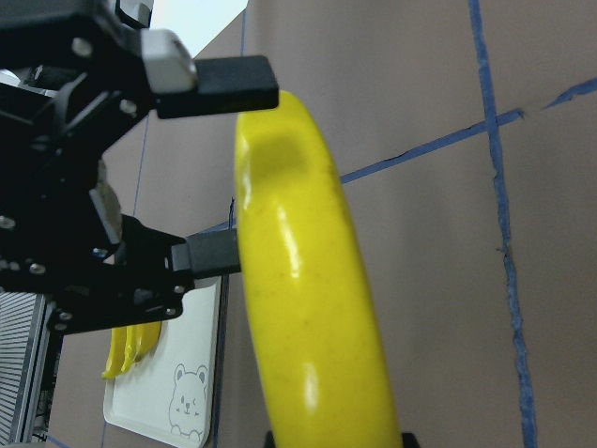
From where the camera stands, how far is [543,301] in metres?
0.308

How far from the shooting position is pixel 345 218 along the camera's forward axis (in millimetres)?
156

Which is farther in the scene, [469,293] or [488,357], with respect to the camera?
[469,293]

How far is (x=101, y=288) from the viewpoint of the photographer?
8.10 inches

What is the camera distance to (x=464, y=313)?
35.0 cm

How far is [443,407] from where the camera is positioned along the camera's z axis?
1.138 ft

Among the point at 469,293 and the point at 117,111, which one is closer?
the point at 117,111

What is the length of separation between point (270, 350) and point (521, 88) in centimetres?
32.4

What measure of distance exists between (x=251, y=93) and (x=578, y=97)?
0.943 feet

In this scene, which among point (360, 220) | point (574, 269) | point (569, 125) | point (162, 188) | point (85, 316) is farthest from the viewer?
point (162, 188)

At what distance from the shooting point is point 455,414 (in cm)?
33.9

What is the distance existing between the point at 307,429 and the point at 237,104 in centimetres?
10.5

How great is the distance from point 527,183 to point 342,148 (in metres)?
0.216

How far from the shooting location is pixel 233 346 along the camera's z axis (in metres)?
0.580

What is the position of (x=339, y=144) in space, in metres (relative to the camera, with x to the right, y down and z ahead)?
(0.048, -0.093, 0.507)

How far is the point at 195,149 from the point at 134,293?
24.20 inches

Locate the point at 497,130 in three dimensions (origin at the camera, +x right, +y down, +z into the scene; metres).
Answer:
(0.166, -0.079, 0.362)

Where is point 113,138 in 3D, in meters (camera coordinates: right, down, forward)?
(-0.062, -0.029, 0.146)

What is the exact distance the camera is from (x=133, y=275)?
0.704ft

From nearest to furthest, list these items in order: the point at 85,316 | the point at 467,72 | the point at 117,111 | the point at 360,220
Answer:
the point at 117,111 → the point at 85,316 → the point at 467,72 → the point at 360,220

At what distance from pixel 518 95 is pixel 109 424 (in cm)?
86.3

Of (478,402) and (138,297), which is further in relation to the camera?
(478,402)

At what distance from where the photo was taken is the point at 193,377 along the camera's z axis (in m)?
0.632
